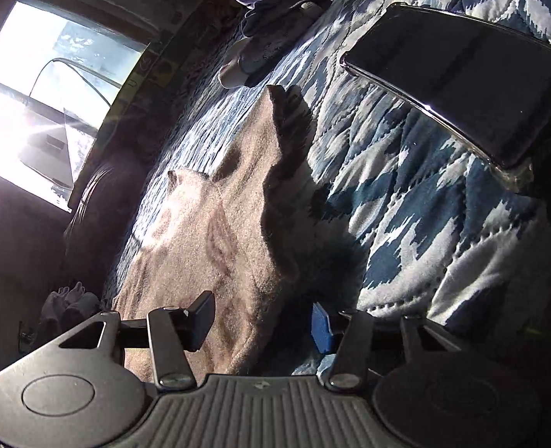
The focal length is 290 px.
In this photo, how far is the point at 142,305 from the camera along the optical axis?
36.8 centimetres

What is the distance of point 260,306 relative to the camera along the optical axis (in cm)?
15.1

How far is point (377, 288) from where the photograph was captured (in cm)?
11.4

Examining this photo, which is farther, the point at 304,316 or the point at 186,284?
the point at 186,284

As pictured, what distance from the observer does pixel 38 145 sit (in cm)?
144.7

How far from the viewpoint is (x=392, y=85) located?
5.72 inches

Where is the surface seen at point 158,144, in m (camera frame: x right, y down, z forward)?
(-0.752, -0.521, 1.706)

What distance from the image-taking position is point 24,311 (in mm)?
1493

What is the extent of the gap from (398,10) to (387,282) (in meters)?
0.20

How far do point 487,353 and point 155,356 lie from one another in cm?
10.0

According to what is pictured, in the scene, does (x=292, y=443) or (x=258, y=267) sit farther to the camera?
(x=258, y=267)

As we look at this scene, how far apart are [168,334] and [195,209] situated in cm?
27.4

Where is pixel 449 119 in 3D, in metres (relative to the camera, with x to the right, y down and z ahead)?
(0.079, -0.047, 0.107)

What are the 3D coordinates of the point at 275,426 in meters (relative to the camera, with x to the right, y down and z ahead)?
(0.001, 0.037, 0.043)

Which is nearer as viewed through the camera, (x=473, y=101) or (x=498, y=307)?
(x=498, y=307)

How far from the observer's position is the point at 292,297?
0.15 metres

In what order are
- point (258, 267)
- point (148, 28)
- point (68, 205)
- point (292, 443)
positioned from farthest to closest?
point (68, 205) > point (148, 28) > point (258, 267) > point (292, 443)

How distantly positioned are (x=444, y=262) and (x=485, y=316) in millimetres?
27

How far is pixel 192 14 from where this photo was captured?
1.39 meters

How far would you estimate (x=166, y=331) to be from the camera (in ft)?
0.25

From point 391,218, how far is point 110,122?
189.5 cm

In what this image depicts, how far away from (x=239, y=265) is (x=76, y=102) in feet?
6.38

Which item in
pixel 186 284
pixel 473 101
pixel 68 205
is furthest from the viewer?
pixel 68 205
